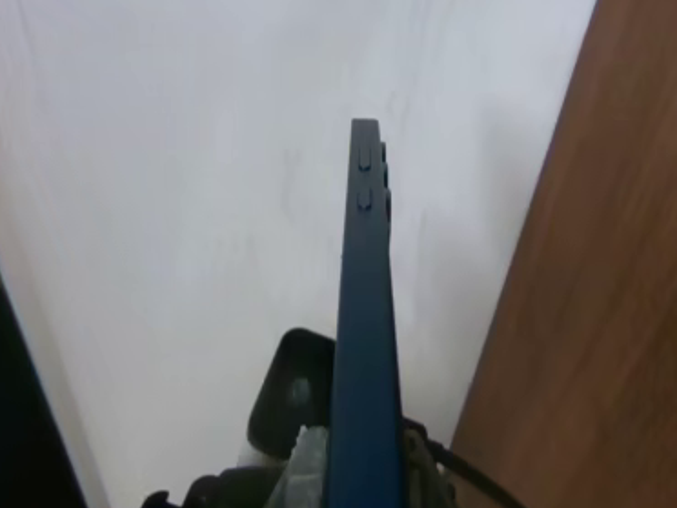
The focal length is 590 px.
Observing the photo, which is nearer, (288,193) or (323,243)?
(288,193)

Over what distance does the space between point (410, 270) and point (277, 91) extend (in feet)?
0.651

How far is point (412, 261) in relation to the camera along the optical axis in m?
0.484

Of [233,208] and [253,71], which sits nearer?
[253,71]

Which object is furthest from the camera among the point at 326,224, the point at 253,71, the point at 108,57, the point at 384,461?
the point at 326,224

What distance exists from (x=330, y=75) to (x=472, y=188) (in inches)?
6.04

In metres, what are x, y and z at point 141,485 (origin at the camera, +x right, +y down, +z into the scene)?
(-0.183, 0.216, 0.567)

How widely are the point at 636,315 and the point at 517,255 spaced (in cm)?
13.7

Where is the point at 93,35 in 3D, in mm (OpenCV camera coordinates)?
(-126, -113, 310)

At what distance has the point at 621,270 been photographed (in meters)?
0.389

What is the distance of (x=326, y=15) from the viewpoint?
33.6 cm

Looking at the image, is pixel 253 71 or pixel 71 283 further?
pixel 71 283

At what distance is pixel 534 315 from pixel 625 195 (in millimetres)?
150

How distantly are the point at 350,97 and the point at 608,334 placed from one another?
0.802ft

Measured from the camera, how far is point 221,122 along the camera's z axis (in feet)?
1.182

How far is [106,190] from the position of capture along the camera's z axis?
36.7cm

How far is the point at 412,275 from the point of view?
1.620 ft

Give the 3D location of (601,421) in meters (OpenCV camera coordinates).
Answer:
(0.196, 0.125, 0.429)

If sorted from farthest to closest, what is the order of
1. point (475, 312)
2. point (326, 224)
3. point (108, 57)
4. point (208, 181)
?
1. point (475, 312)
2. point (326, 224)
3. point (208, 181)
4. point (108, 57)

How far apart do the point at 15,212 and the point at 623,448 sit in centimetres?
42.9

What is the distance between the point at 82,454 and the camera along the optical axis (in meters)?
0.517

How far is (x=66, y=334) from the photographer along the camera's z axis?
42.9 cm

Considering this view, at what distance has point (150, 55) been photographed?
32.4cm
